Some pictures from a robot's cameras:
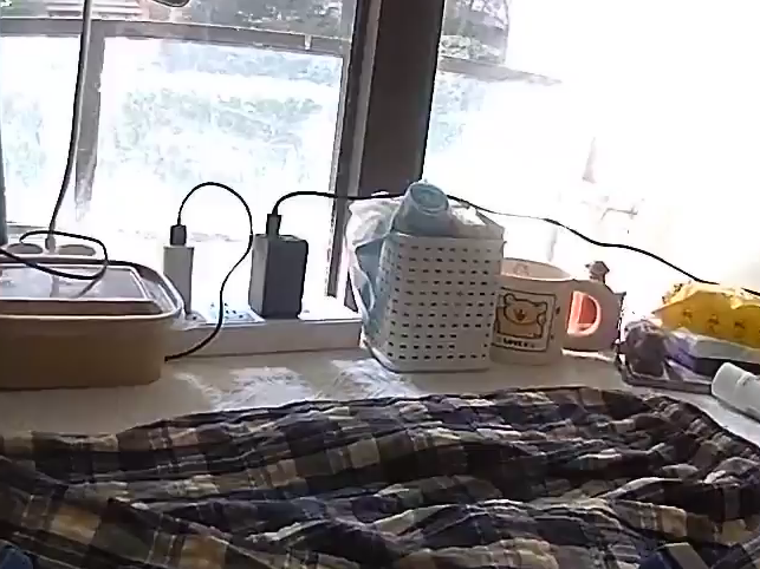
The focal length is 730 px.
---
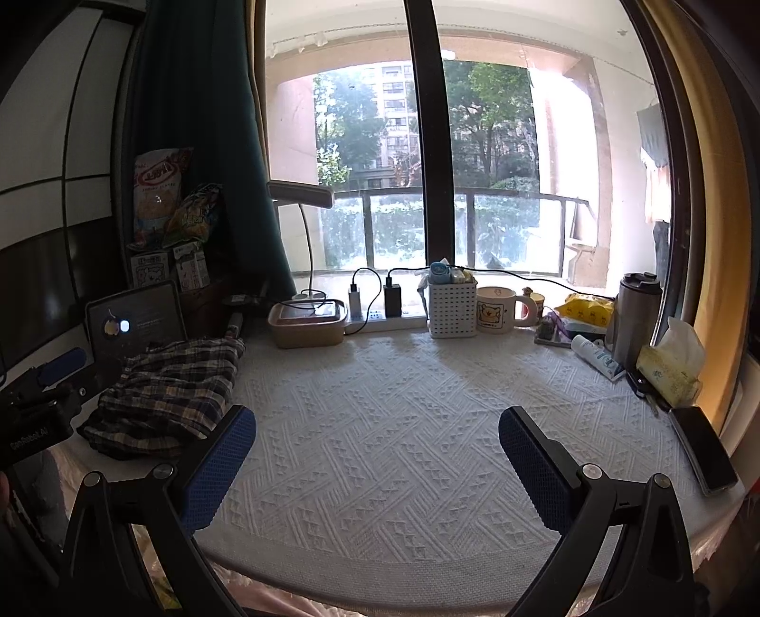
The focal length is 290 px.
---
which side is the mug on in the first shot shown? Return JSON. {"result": "right"}
